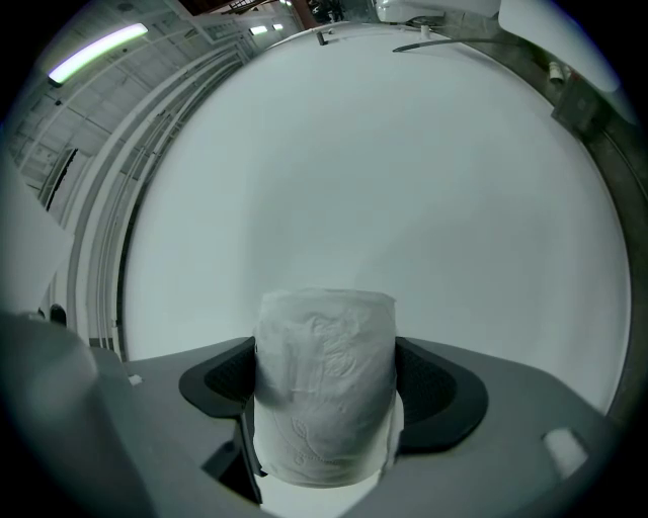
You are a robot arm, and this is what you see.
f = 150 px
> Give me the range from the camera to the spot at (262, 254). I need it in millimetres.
Depth: 208 mm.
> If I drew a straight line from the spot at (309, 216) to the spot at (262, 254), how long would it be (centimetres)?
The distance is about 8.5 cm.
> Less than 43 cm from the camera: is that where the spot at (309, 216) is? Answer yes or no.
Yes
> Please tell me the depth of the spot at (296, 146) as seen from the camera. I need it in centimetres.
The camera is 22.6 cm from the spot at (296, 146).
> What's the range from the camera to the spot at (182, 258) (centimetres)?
26.9 cm.
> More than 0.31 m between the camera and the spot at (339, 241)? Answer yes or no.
No
